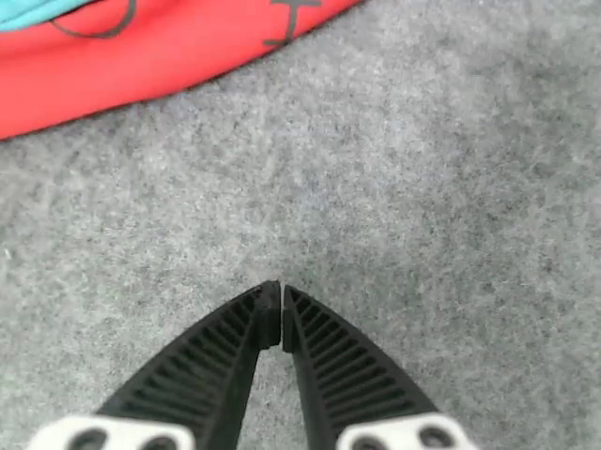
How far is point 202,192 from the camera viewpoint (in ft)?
0.593

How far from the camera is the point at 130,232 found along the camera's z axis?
0.584ft

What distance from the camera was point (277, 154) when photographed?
18.3cm

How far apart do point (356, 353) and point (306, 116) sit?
11.4 centimetres

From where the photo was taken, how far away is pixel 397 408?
0.081 m

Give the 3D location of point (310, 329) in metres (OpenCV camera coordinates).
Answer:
(0.004, 0.029, 0.114)

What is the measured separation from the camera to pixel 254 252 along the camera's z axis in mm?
178

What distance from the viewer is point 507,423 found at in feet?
0.555

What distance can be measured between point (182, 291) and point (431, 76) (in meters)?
0.140

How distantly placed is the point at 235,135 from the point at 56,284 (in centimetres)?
9.6

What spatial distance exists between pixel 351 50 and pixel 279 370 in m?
0.140

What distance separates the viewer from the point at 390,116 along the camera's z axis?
0.185 m

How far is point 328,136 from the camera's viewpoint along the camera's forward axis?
18.4cm

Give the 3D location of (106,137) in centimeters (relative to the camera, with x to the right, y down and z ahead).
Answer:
(-8.0, -3.6, 18.1)

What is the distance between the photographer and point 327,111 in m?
0.184

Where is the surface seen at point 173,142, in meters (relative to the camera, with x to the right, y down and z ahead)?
(-0.052, -0.034, 0.182)

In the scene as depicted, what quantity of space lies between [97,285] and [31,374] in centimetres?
4.4

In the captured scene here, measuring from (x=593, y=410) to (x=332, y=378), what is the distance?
0.464ft
